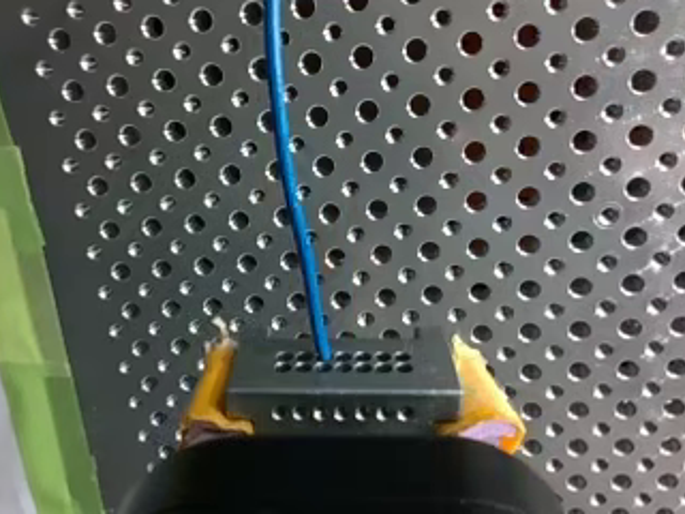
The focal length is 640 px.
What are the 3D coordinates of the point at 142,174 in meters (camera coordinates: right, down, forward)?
(-0.086, -0.035, 0.278)

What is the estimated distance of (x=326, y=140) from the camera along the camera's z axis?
0.853 feet

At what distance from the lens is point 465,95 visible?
0.251m

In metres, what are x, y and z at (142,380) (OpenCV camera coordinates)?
(-0.098, 0.061, 0.314)

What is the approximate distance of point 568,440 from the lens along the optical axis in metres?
0.295

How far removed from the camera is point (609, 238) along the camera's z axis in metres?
0.259

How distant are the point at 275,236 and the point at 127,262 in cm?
7.1

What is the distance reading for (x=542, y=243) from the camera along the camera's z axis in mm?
264

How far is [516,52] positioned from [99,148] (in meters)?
0.172

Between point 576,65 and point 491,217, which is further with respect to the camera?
point 491,217

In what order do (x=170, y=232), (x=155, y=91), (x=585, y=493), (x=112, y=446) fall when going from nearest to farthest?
1. (x=155, y=91)
2. (x=170, y=232)
3. (x=585, y=493)
4. (x=112, y=446)

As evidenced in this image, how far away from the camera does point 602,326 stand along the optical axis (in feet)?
0.897

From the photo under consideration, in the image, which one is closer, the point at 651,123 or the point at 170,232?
the point at 651,123

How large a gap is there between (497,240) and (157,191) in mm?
145

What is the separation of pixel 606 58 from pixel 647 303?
100 millimetres

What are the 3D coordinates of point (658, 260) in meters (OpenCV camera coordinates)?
(0.127, 0.001, 0.263)

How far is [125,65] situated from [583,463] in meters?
0.266

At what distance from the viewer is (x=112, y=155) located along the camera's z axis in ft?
0.902

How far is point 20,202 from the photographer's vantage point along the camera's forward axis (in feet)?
0.945

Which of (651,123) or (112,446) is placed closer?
(651,123)

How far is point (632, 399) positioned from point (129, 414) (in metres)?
0.239

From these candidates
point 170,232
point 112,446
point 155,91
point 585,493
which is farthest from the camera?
point 112,446

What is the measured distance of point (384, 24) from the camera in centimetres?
24.5
